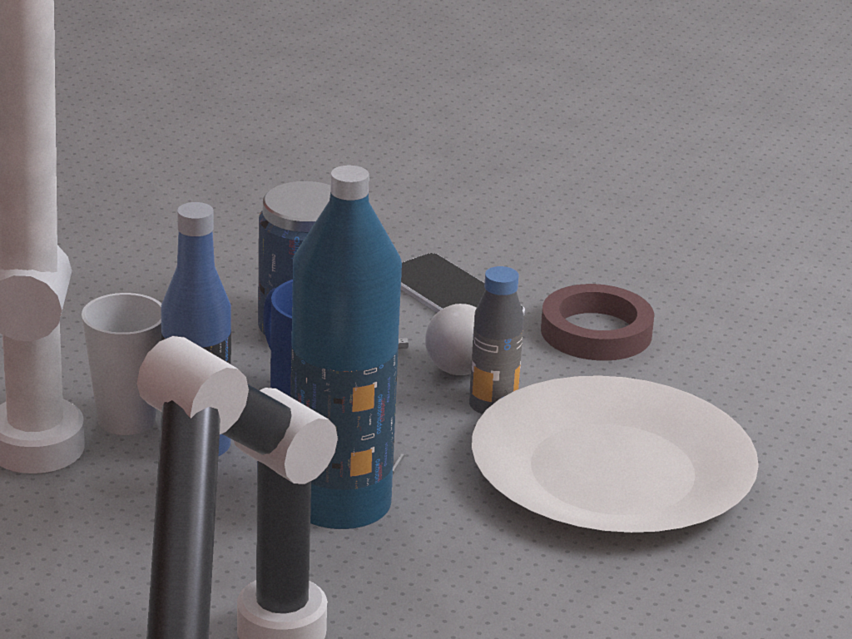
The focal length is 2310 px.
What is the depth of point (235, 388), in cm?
161.9
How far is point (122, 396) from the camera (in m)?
2.030
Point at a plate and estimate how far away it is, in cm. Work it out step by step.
Pixel: (615, 453)
Edges: (471, 444), (757, 463)
Size in the image = √((757 - 471)² + (463 - 444)²) = 287 px
True size ≈ 25.0 cm
Depth = focal length × true size / size in the image = 2310 × 25.0 / 287 = 201.2 cm
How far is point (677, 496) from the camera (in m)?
2.001
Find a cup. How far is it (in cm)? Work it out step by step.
Pixel: (121, 358)
Edges: (121, 293), (121, 434)
Size in the image = 434 - 293 = 141 px
True size ≈ 12.6 cm
Depth = focal length × true size / size in the image = 2310 × 12.6 / 141 = 206.4 cm
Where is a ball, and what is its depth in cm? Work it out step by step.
Pixel: (452, 339)
Edges: (446, 371), (452, 306)
Size in the image = √((452 - 446)² + (371 - 306)²) = 65 px
True size ≈ 6.1 cm
Depth = focal length × true size / size in the image = 2310 × 6.1 / 65 = 216.8 cm
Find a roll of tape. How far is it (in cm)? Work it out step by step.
Pixel: (593, 339)
Edges: (542, 317), (652, 327)
Size in the image = √((652 - 542)² + (327 - 317)²) = 110 px
True size ≈ 10.6 cm
Depth = focal length × true size / size in the image = 2310 × 10.6 / 110 = 222.6 cm
